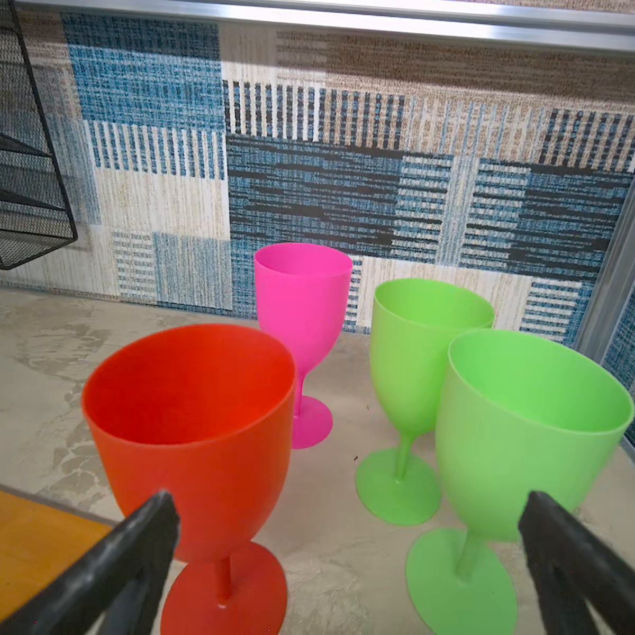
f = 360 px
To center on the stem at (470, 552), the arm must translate right.
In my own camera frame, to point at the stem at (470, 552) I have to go down.
